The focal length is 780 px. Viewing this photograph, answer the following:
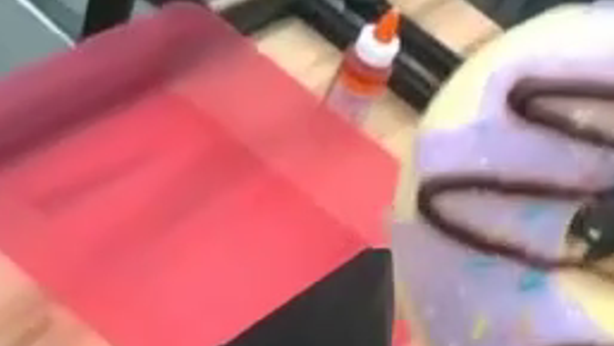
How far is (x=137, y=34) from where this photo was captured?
515 millimetres

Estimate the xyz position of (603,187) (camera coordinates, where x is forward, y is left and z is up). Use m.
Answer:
(0.135, -0.054, -0.003)

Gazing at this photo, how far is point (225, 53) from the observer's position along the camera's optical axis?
53.9 cm

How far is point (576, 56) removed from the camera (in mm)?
134

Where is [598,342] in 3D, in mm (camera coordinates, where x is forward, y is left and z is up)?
(138, -54, -32)

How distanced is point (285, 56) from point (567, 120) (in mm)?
508

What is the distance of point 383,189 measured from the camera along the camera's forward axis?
51.1 centimetres

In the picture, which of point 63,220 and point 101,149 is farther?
point 101,149

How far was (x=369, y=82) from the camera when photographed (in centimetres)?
53.7

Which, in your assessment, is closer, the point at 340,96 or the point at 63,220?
the point at 63,220

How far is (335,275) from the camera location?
96mm

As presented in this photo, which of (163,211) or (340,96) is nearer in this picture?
(163,211)

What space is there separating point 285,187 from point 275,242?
0.05m

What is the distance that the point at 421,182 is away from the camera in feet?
0.47

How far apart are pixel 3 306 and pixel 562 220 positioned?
361 mm

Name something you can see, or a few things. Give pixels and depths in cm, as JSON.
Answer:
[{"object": "donut", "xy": [596, 239], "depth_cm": 13.6}]

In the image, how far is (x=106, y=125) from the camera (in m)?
0.53
